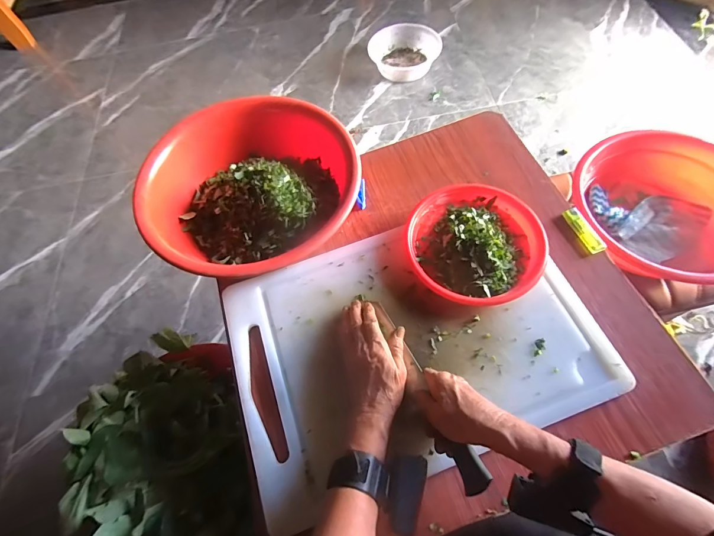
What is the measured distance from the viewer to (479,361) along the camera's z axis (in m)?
0.479

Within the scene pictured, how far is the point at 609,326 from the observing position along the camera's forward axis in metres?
0.505

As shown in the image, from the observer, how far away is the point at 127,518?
48.6 centimetres

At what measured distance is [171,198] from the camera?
575 mm

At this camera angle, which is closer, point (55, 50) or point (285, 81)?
point (285, 81)

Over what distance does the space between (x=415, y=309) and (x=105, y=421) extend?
51.2 centimetres

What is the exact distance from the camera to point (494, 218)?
0.555m

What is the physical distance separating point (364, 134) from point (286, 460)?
116.7 cm

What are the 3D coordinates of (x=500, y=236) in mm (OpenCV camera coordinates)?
(217, -47, 537)

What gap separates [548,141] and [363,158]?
1011mm

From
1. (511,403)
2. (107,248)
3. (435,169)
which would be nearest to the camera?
(511,403)

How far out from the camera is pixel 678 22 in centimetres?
177.1

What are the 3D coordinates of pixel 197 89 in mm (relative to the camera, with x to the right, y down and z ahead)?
(-666, -748, 1483)

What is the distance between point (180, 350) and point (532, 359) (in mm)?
564

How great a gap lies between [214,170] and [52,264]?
0.878m

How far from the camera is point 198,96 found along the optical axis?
4.826 ft

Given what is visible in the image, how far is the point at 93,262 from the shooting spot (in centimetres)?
121.7

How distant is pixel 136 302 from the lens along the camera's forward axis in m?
1.062

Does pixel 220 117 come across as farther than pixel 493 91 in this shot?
No

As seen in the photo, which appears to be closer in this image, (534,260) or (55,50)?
(534,260)

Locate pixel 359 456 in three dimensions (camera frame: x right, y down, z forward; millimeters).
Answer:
(2, 197, 371)

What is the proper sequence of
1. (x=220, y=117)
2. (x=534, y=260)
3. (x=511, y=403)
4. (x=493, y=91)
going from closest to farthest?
(x=511, y=403), (x=534, y=260), (x=220, y=117), (x=493, y=91)

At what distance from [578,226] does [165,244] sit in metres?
0.628
